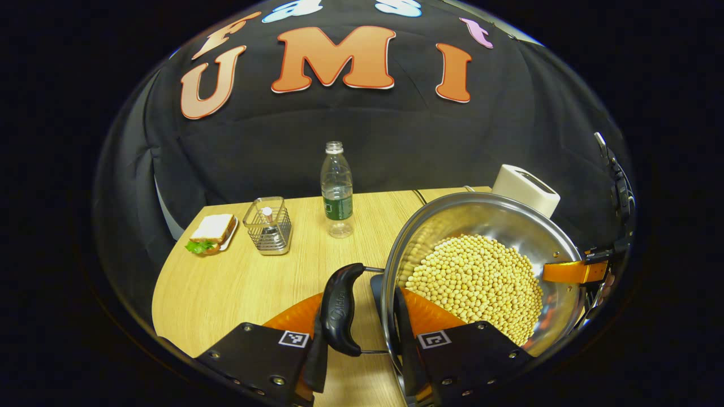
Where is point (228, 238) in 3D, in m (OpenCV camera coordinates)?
(-0.340, 0.092, 0.367)

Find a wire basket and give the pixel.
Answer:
(268, 232)

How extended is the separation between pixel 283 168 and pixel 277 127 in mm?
168

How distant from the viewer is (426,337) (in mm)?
62

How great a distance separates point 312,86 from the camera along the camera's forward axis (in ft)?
1.35

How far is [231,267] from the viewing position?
305 millimetres

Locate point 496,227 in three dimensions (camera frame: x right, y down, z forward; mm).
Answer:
(204, 36, 216)

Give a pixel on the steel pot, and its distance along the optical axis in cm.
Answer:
[481, 217], 21.6 cm

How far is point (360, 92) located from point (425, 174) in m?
0.42

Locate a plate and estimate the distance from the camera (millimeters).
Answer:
(227,241), 358 millimeters

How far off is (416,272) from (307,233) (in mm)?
291

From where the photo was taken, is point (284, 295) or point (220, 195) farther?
point (220, 195)

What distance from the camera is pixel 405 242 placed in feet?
0.49

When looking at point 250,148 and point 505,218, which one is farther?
point 250,148

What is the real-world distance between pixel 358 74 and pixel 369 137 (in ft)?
0.80

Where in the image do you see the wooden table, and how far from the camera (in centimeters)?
[237,288], 26.3 centimeters

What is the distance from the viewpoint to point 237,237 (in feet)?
1.27

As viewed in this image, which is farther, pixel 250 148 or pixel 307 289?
pixel 250 148

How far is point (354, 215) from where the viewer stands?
1.544 ft

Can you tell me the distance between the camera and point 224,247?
1.120 feet

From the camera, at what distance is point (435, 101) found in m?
0.47

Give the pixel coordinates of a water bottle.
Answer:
(337, 189)
